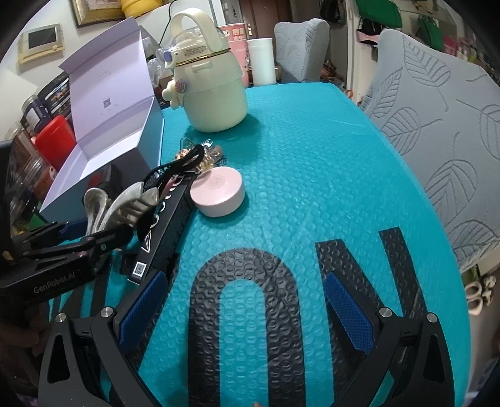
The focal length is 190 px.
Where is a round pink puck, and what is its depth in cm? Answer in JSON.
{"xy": [217, 193], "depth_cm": 16.3}
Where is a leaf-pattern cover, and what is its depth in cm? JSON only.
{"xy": [402, 129], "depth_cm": 23.0}
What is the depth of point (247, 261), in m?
0.15
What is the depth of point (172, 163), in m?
0.17
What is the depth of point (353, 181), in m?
0.17
